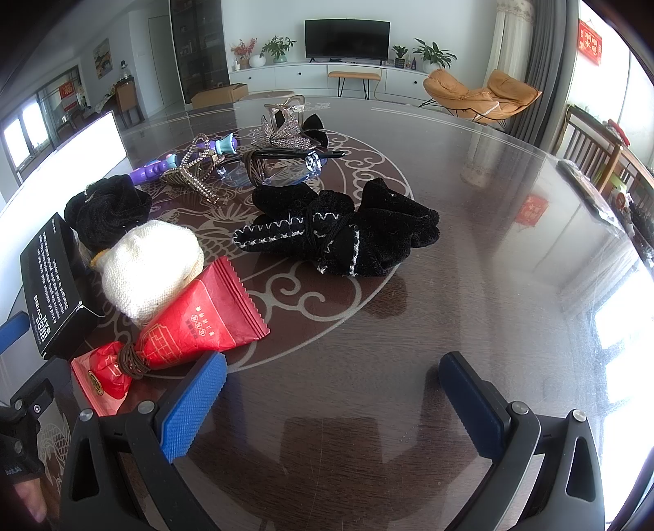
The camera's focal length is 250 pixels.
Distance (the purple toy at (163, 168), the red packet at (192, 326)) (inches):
8.1
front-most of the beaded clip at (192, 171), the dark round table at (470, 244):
dark round table
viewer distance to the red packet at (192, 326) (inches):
4.1
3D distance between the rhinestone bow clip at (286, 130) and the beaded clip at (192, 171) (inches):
4.0
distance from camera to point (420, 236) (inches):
4.5
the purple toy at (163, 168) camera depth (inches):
8.0
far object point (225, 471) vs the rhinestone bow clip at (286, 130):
rhinestone bow clip at (286, 130)
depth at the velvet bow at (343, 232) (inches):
4.8
